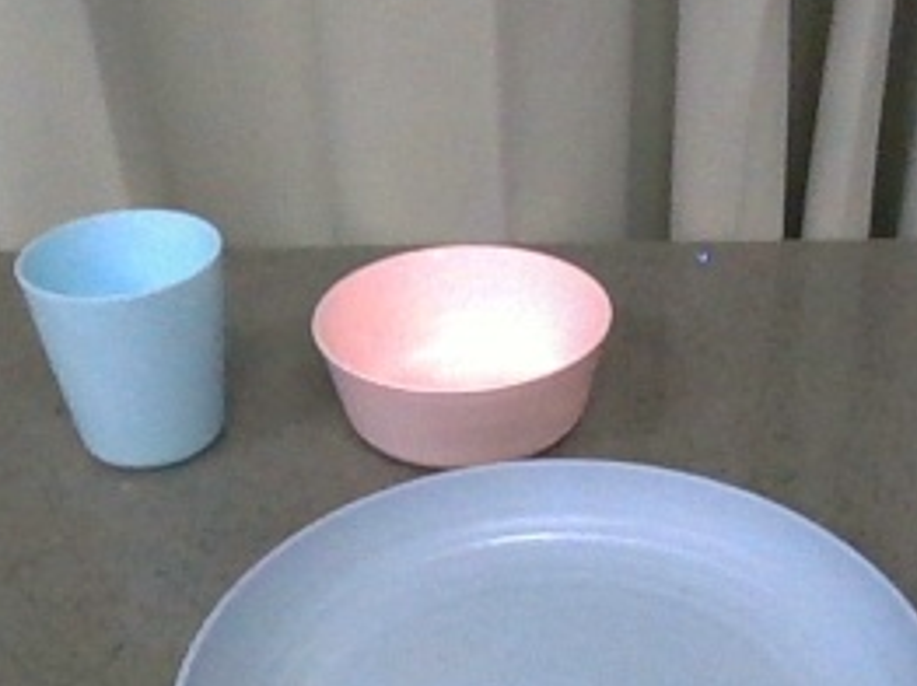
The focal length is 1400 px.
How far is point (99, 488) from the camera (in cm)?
54.3
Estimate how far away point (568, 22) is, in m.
0.659
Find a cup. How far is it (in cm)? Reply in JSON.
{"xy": [110, 358], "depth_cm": 51.4}
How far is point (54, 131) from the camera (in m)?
0.678
